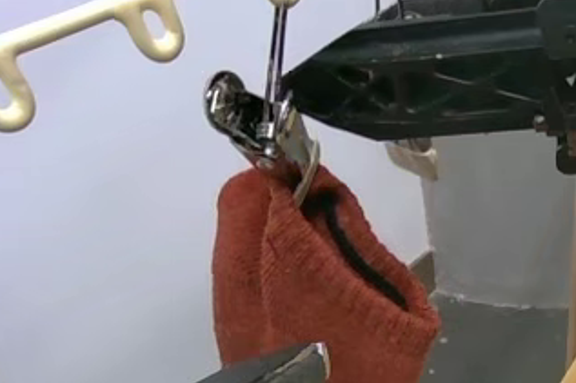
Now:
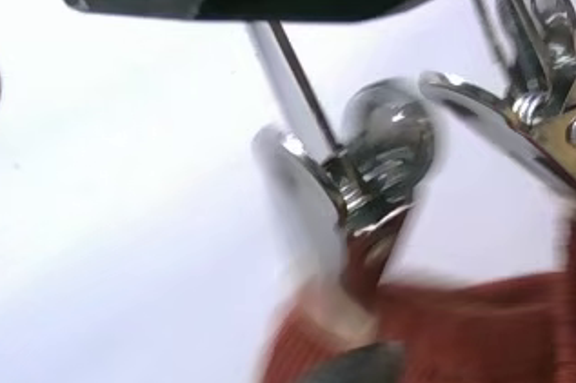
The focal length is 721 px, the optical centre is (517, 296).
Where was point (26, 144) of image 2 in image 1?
out of view
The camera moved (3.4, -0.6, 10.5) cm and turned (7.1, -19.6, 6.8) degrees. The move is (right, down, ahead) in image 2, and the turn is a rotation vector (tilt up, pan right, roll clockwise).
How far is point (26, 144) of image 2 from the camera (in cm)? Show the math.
In image 1: out of view, so can't triangulate
Depth by eye ≈ 53.9 cm
